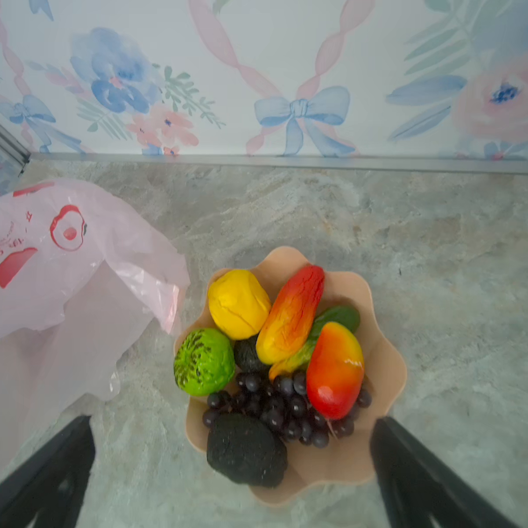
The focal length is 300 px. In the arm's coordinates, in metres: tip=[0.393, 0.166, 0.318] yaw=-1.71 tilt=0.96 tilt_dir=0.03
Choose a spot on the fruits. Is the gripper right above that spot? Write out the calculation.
Fruits: pixel (289, 316)
Where the gripper would land: (292, 431)
Offset right in the image ≈ 0.007 m
Offset up in the image ≈ 0.103 m
Image right, in the arm's axes = (cos(yaw), sin(yaw)) = (cos(-1.71), sin(-1.71)) = (-0.139, -0.990)
Image up, in the arm's axes = (-sin(yaw), cos(yaw)) = (0.990, -0.139)
Move = offset right × image right + offset up × image up = 0.007 × (-0.139, -0.990) + 0.103 × (0.990, -0.139) = (0.101, -0.021) m
Goal = tip + move = (0.393, 0.166) + (0.101, -0.021) = (0.494, 0.145) m
Distance to move = √(0.101² + (-0.021)²) = 0.103 m
Lined up (within 0.02 m)? 0.103 ≥ 0.02, so no
